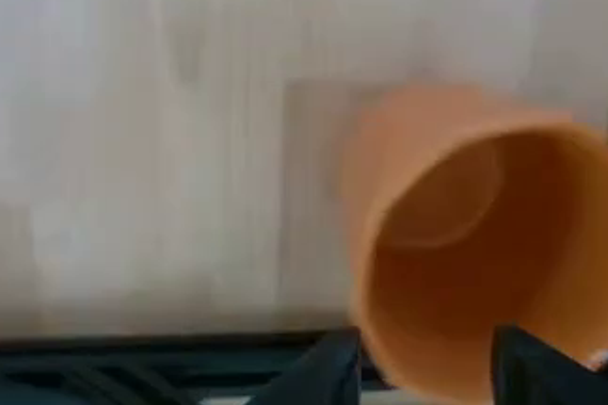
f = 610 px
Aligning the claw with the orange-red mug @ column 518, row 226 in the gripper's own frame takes 49 millimeters right and 22 millimeters down.
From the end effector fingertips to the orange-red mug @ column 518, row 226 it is 143 millimeters.
